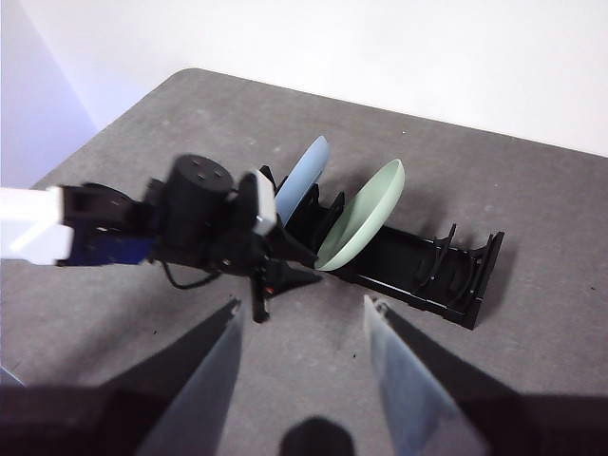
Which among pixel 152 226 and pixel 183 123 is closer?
pixel 152 226

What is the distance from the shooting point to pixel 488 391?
8.1cm

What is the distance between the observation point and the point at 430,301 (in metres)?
0.60

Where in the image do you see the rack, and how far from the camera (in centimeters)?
(418, 275), 63.7 centimeters

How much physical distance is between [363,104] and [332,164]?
20.0 cm

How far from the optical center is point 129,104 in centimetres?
137.3

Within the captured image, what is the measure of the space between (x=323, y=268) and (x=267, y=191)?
0.16 m

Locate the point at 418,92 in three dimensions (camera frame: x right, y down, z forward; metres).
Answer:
(0.214, -0.268, 0.859)

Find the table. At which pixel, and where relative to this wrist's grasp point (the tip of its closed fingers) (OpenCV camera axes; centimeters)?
(532,199), offset (36.7, -7.2, 58.2)

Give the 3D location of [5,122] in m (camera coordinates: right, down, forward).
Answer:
(-0.923, -0.316, 1.292)

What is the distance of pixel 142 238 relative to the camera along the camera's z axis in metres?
0.41

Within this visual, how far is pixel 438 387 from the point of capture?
83mm

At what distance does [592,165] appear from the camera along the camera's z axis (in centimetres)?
74.5

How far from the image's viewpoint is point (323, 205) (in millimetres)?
765

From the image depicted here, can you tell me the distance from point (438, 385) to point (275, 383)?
526 millimetres

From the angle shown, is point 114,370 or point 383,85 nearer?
point 114,370

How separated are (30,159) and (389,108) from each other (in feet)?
3.91

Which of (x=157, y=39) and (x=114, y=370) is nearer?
(x=114, y=370)

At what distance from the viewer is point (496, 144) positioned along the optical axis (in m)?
0.81
